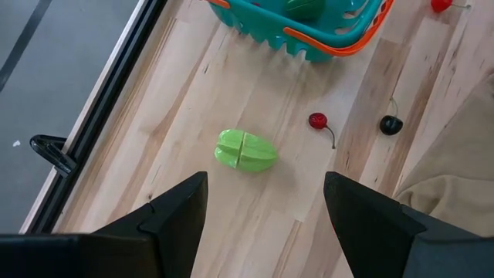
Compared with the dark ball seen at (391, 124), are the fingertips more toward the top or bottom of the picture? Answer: bottom
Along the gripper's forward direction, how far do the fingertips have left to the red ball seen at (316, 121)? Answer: 225 millimetres
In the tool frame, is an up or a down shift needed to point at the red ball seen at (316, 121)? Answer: down
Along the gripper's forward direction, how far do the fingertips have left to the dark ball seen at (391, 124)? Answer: 209 millimetres
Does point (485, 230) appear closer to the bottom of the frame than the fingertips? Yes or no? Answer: yes
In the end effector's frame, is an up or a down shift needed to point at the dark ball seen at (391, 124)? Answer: down
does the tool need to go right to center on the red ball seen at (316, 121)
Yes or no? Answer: yes
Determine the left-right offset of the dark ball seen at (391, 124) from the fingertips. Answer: 172 millimetres to the right
